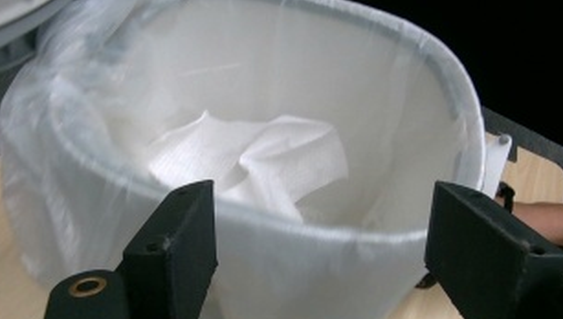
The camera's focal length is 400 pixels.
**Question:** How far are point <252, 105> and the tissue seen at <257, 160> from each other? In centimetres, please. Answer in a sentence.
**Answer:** The real-world distance between point <252, 105> and the tissue seen at <257, 160> is approximately 4.3 centimetres.

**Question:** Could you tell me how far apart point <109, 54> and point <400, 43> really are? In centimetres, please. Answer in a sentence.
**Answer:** The distance separating point <109, 54> and point <400, 43> is roughly 17.5 centimetres.

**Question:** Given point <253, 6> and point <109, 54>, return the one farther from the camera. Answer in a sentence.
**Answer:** Given point <253, 6> and point <109, 54>, the farther one from the lens is point <253, 6>.

